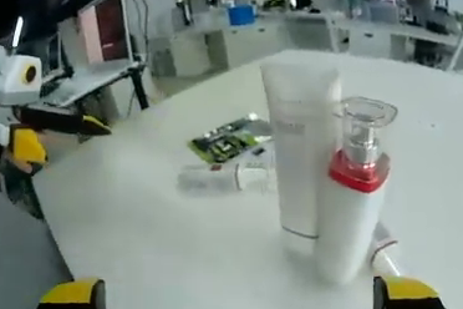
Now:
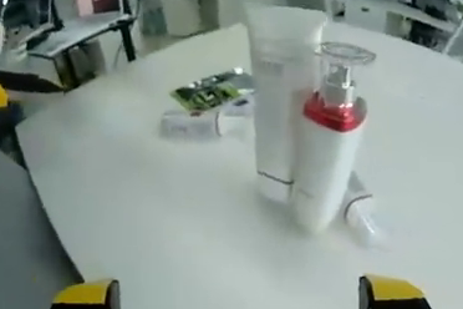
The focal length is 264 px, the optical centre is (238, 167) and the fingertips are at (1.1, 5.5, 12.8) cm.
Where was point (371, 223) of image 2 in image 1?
[397, 266]
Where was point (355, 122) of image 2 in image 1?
[379, 182]
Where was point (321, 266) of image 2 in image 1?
out of view
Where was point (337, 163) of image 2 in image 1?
[363, 220]
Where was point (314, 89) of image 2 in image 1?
[337, 148]
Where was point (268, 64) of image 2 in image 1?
[289, 125]
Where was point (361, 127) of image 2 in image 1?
[385, 184]
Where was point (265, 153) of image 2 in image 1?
[289, 211]
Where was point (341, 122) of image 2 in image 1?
[366, 183]
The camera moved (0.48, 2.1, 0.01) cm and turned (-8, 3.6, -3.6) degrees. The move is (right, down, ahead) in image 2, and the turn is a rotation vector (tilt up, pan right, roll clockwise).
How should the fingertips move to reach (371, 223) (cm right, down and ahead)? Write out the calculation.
In image 1: (397, 266)
Lens distortion: too large to triangulate
Depth ≈ 23.2 cm
Right of the camera ≈ 13.0 cm
Down from the camera ≈ 5.5 cm
From the fingertips = (right, down, depth) - fingertips = (13.0, 5.5, 23.2) - (1.1, 5.5, 12.8) = (11.9, 0.0, 10.4) cm
Between the fingers? no
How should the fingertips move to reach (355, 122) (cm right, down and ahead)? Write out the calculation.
In image 1: (379, 182)
Lens distortion: too large to triangulate
Depth ≈ 15.8 cm
Right of the camera ≈ 7.6 cm
Down from the camera ≈ -2.9 cm
From the fingertips = (right, down, depth) - fingertips = (7.6, -2.9, 15.8) - (1.1, 5.5, 12.8) = (6.5, -8.4, 3.0) cm
Between the fingers? no
